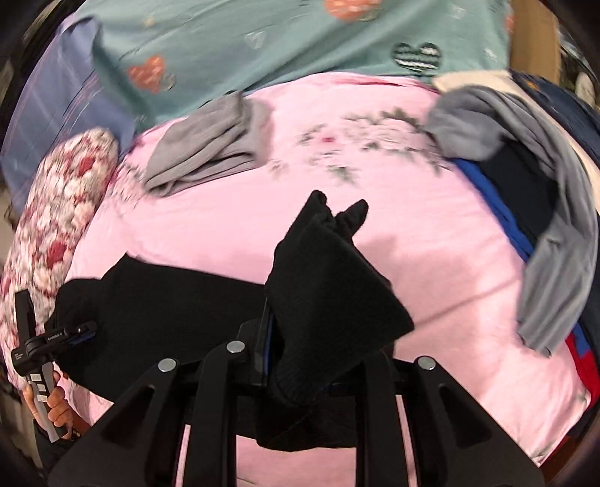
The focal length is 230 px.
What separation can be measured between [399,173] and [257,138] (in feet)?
0.781

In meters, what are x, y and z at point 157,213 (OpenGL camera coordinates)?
(-0.274, 0.063, -0.390)

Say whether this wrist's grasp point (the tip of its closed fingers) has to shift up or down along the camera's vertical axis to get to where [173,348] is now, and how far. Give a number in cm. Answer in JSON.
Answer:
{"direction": "down", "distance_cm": 9.0}

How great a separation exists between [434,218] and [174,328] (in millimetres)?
365

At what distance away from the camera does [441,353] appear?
17.6 centimetres

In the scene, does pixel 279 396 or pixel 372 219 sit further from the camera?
pixel 372 219

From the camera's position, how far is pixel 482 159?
26.6 centimetres

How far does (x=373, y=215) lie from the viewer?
0.285 m

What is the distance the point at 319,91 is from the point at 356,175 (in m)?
0.287

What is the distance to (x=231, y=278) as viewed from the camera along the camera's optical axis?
27.5cm

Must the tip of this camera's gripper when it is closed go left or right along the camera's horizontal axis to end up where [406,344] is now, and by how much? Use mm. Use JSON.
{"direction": "right", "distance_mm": 105}

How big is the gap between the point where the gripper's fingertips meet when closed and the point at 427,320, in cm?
15.3

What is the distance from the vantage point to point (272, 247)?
11.44 inches

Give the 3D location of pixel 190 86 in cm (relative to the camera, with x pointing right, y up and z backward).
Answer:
(-31.0, 46.1, -49.6)

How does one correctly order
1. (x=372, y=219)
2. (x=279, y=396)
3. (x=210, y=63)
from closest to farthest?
(x=279, y=396), (x=372, y=219), (x=210, y=63)

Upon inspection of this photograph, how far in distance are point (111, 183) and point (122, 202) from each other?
0.556 feet

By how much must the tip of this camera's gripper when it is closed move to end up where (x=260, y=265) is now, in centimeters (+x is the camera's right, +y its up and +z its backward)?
(-4.6, 1.3, -15.1)

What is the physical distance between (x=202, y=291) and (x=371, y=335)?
0.840ft

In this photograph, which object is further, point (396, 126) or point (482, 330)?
point (396, 126)

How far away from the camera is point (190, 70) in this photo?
1.466 feet

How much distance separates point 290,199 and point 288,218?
36mm

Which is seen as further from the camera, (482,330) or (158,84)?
(158,84)

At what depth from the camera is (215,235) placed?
12.80 inches

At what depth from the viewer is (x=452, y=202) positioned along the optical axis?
270mm

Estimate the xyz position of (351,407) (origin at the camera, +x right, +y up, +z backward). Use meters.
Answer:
(0.049, -0.145, -0.164)

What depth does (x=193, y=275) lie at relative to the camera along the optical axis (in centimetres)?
28.9

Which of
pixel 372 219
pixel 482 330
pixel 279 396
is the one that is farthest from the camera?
pixel 372 219
